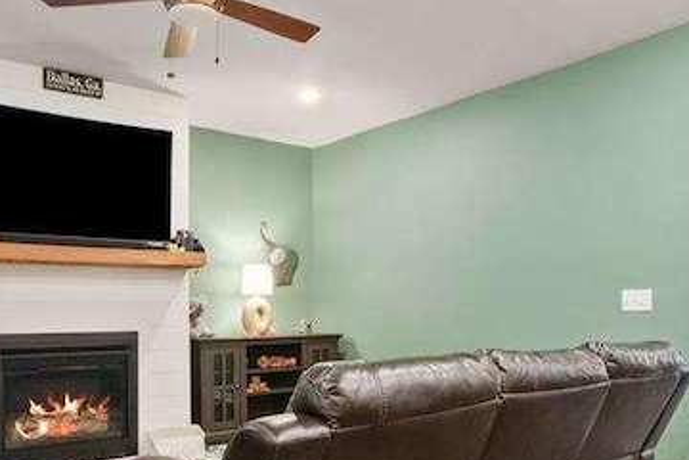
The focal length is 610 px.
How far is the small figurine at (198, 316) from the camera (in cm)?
530.1
